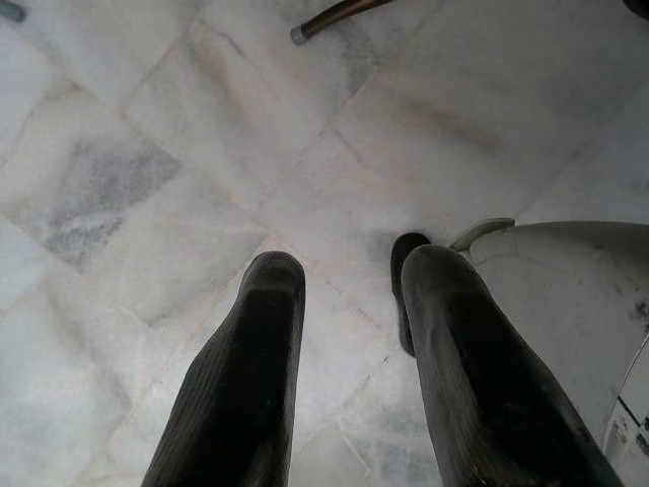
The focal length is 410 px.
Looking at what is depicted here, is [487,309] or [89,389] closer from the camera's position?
[487,309]

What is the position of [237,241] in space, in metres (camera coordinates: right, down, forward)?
(-0.142, -0.001, 0.650)

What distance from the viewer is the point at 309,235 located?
645 mm

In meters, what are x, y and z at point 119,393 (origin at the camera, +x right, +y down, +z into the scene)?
(-0.342, 0.248, 0.670)

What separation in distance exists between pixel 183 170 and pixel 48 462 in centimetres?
53.5

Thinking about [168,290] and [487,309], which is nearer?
[487,309]

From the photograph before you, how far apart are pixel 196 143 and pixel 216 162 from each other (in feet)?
0.146

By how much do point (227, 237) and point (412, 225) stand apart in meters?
0.291

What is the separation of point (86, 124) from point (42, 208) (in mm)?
156

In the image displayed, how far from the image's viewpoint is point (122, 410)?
67.0 cm

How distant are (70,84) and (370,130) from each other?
0.485m

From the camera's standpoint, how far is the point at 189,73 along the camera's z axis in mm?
644

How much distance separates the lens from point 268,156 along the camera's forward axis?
643 mm

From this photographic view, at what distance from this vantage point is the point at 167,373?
0.664m

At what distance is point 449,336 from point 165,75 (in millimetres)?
698

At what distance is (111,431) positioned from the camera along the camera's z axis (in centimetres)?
67.3

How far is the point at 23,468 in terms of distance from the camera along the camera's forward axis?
68.2cm

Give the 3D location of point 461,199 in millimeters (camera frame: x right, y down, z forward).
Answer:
(208, -66, 633)

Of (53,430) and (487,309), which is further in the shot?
(53,430)

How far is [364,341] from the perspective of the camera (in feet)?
2.123

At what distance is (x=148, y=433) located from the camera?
669 millimetres
